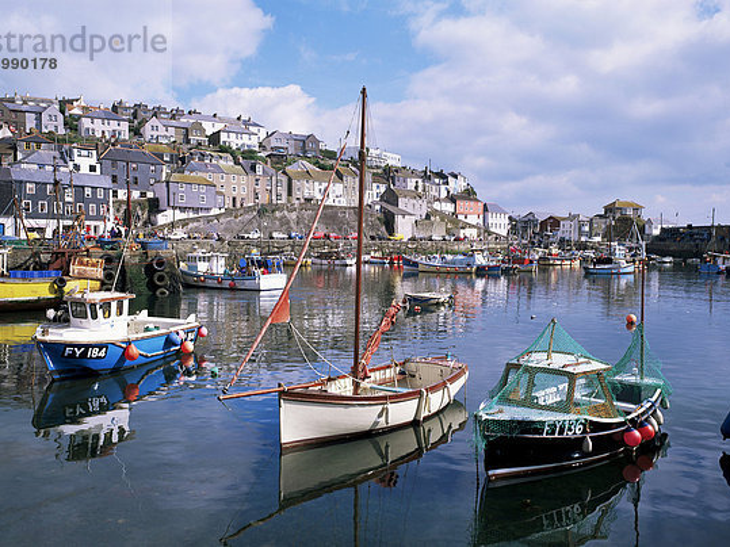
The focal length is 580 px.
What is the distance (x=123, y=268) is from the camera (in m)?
52.8

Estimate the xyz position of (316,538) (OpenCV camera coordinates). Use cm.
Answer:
(-98, 535, 1166)

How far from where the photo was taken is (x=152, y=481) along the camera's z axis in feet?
45.8

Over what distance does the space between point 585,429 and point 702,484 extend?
3156 millimetres

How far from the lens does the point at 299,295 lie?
178 feet

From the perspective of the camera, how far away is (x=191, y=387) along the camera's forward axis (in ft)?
74.2

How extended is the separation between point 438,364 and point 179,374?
11.3m

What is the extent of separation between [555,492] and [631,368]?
813cm

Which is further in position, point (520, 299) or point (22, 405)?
point (520, 299)

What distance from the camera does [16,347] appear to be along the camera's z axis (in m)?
28.9

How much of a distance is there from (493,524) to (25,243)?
6125 cm

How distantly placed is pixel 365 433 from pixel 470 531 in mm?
5253

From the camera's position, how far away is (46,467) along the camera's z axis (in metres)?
14.6

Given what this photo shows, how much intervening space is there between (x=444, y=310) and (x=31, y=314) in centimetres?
3057

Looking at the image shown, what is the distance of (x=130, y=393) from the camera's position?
21.7m

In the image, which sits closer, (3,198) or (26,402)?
(26,402)

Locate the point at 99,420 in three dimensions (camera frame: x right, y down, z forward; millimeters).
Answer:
(-8481, 4702, 18555)

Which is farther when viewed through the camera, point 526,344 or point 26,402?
point 526,344

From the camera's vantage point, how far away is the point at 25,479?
13.8 meters

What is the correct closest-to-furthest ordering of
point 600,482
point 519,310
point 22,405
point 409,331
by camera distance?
point 600,482 < point 22,405 < point 409,331 < point 519,310

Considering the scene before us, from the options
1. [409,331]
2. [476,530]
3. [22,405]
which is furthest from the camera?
[409,331]

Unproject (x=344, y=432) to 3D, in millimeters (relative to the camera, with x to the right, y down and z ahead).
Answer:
(-567, 4483, 16229)

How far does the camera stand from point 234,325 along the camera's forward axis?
3767 centimetres
